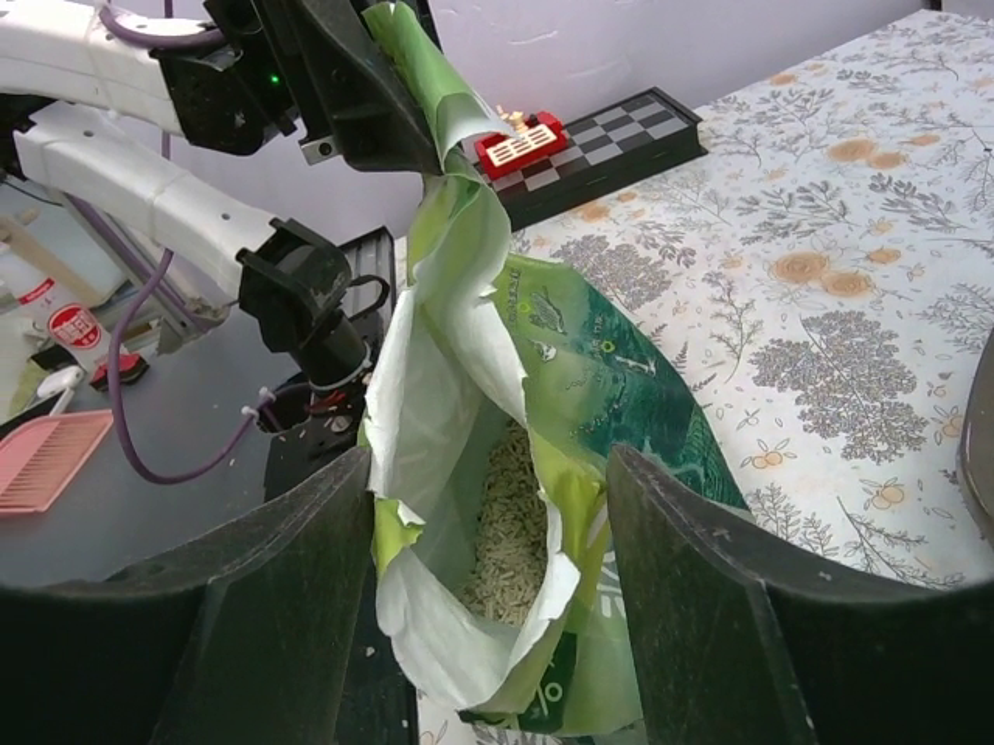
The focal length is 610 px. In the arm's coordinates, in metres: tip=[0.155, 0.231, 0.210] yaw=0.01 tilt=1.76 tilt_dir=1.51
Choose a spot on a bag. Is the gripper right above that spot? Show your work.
Bag: pixel (499, 337)
Going straight down, the gripper lands: below the picture
Error right in the picture ≈ 0.007 m
Error up in the picture ≈ 0.029 m
Picture right, in the arm's axes = (cos(yaw), sin(yaw)) = (cos(0.01), sin(0.01)) = (1.000, 0.010)
Picture up, in the arm's axes = (-sin(yaw), cos(yaw)) = (-0.010, 1.000)
Move = error right × picture right + error up × picture up = 0.007 × (1.000, 0.010) + 0.029 × (-0.010, 1.000) = (0.007, 0.029) m
New position = tip + move = (0.155, 0.231) + (0.007, 0.029) = (0.162, 0.260) m
Distance to move = √(0.007² + 0.029²) = 0.030 m
Lined up (within 0.02 m)? 0.030 ≥ 0.02, so no
